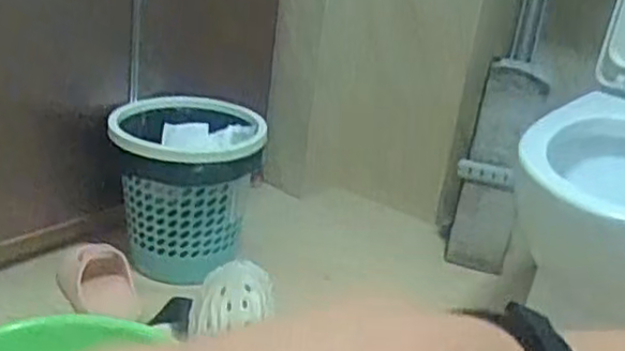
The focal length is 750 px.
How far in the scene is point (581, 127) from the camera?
1146mm

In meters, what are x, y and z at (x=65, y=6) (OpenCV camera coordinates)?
(-0.394, -0.269, 1.198)

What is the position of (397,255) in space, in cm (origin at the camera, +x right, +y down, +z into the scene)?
(16.0, 15.2, 142.5)

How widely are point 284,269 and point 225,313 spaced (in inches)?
16.06

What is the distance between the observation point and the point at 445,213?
1.53 meters

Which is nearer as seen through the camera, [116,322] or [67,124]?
[116,322]

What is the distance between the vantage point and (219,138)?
4.386 ft

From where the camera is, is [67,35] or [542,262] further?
[67,35]

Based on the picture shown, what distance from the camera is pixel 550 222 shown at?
3.373 ft

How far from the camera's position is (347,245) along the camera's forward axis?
1.44 m

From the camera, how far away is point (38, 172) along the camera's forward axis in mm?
1311

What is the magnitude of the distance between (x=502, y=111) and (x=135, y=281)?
0.72 m

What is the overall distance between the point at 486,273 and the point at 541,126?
0.40 m

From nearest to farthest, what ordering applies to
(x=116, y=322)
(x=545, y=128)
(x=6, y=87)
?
1. (x=116, y=322)
2. (x=545, y=128)
3. (x=6, y=87)

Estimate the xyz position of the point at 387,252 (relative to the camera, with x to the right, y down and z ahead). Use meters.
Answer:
(0.143, 0.147, 1.438)

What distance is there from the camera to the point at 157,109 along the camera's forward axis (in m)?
1.28

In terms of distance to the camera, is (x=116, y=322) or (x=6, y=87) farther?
(x=6, y=87)

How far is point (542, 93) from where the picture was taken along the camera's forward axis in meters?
1.36

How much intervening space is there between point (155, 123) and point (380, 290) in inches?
19.74

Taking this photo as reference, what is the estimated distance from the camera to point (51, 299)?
1210 mm

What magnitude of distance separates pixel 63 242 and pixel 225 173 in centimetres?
31.4

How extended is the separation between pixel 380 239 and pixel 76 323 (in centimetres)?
66.8

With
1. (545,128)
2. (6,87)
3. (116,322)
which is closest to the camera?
(116,322)
